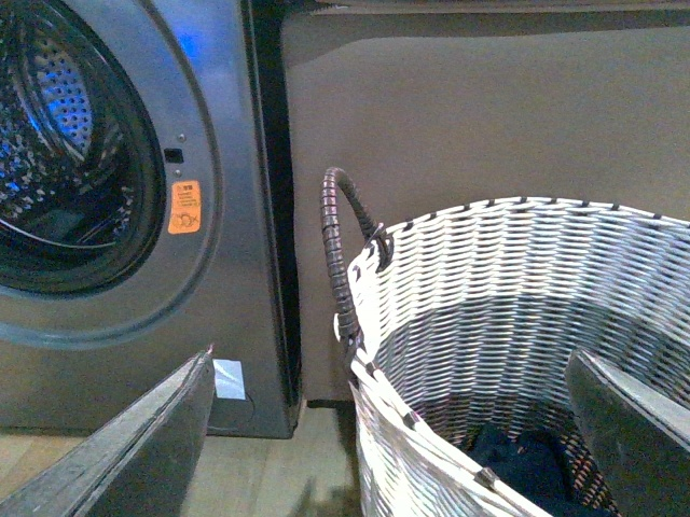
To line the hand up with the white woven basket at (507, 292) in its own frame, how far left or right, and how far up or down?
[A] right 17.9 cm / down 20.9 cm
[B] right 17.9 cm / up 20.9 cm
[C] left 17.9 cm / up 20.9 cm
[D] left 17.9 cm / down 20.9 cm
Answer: A
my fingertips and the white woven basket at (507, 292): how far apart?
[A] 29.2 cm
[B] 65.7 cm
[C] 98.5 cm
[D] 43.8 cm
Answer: D
